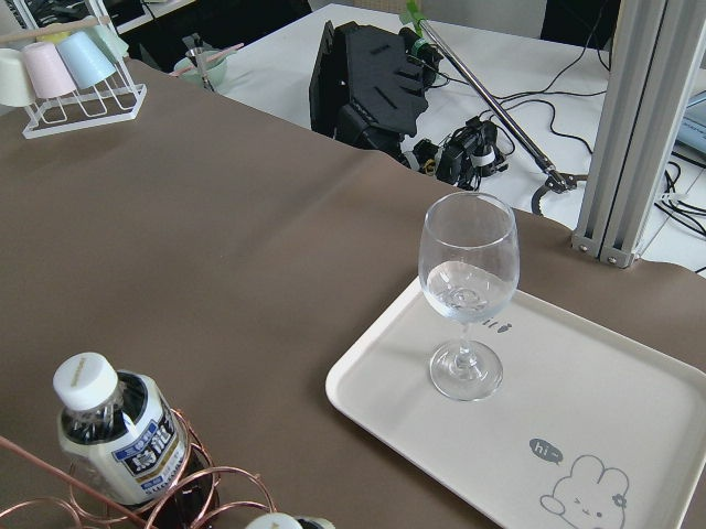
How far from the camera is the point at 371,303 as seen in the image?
58.6cm

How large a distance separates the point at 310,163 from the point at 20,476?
54.5 cm

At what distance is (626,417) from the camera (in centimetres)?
44.9

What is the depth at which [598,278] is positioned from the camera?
56.1 cm

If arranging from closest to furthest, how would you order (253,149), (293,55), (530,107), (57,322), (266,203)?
(57,322) → (266,203) → (253,149) → (530,107) → (293,55)

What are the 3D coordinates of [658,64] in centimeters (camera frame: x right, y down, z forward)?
(25.2, -16.5, 42.1)

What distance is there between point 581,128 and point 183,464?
0.898 metres

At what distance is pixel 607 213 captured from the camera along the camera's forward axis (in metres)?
0.539

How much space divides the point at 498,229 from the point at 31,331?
57.7 centimetres

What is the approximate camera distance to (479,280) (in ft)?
1.225

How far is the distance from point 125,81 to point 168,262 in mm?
579

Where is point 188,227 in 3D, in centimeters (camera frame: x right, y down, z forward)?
(-23.9, -5.1, 73.4)

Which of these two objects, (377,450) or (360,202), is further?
(360,202)

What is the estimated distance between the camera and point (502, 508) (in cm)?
41.1

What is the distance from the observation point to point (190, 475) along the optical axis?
1.259 feet

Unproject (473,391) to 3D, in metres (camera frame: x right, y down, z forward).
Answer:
(0.114, 0.123, 0.486)

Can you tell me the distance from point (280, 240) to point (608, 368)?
0.416 m

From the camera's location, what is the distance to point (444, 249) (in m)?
0.363

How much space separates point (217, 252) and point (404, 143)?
1.577 feet

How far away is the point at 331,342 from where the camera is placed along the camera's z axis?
1.823 ft

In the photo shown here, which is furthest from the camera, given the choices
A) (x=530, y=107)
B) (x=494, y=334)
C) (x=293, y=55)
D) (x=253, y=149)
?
(x=293, y=55)

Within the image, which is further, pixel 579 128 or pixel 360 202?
pixel 579 128

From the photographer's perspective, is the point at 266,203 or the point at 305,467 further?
the point at 266,203
